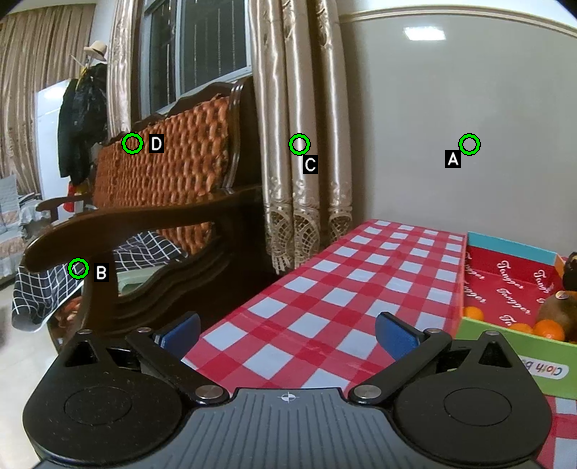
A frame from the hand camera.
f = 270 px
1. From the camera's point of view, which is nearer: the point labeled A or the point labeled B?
That would be the point labeled A.
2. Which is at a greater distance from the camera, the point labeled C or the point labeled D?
That would be the point labeled D.
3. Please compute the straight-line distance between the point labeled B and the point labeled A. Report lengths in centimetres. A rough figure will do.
I get 103 cm.
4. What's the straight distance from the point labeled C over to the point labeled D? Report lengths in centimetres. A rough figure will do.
Around 102 cm.
